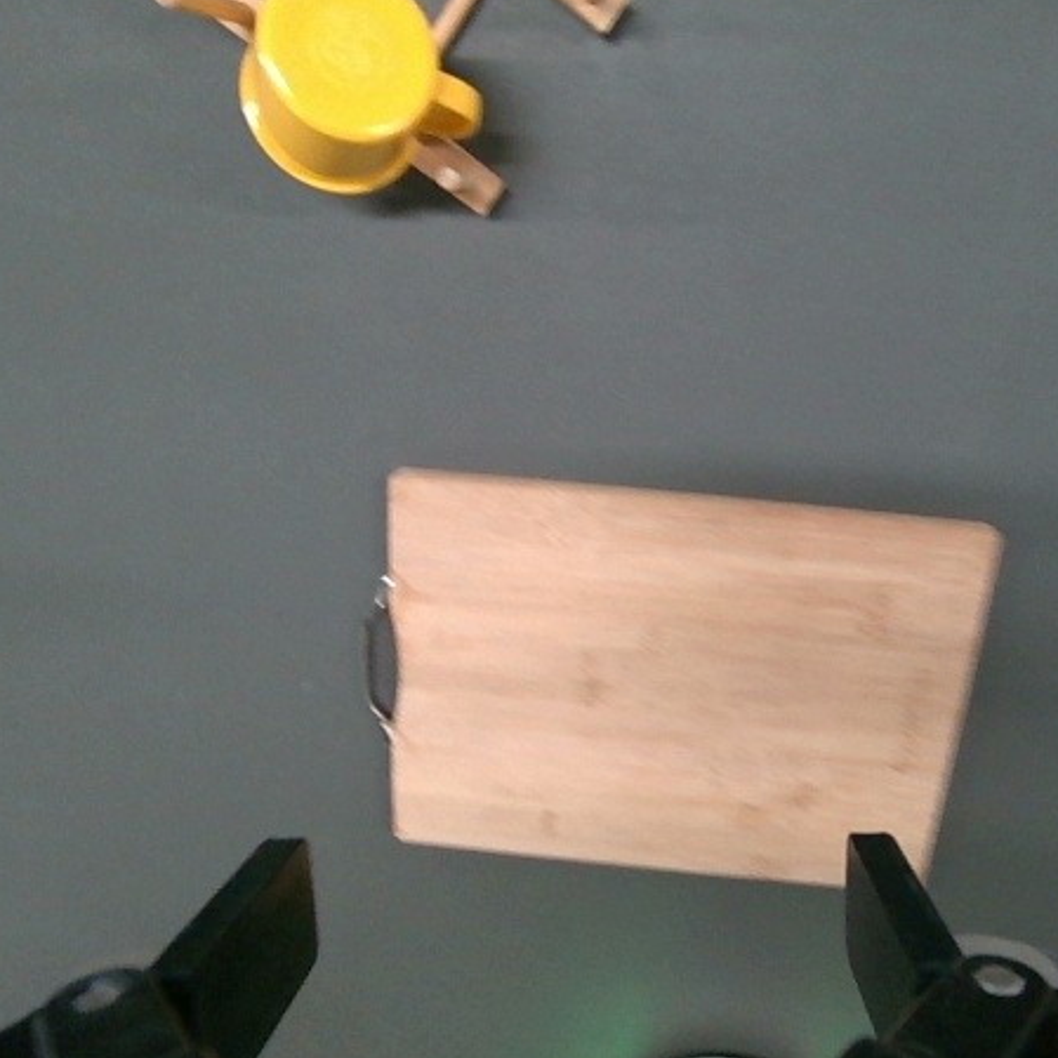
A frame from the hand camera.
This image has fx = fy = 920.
distance from camera to the wooden cutting board located at (x=682, y=677) ... 52.4 cm.
longest side of the wooden cutting board located at (x=682, y=677) ... 35.0 cm.
